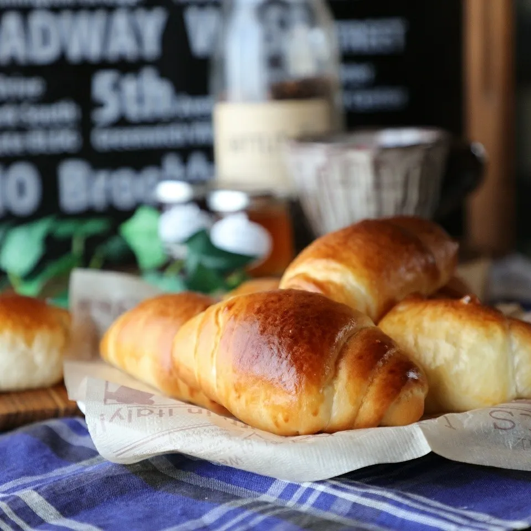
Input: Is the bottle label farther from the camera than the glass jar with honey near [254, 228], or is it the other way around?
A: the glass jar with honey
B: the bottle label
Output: B: the bottle label
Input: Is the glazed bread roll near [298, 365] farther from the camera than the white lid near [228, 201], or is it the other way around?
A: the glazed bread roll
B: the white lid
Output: B: the white lid
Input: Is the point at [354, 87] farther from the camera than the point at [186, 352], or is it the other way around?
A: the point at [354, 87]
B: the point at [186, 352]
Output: A: the point at [354, 87]
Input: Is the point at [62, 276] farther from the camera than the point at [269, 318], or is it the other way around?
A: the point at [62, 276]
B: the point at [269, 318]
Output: A: the point at [62, 276]
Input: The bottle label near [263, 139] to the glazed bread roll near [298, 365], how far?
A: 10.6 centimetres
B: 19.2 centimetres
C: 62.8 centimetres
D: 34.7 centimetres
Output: D: 34.7 centimetres
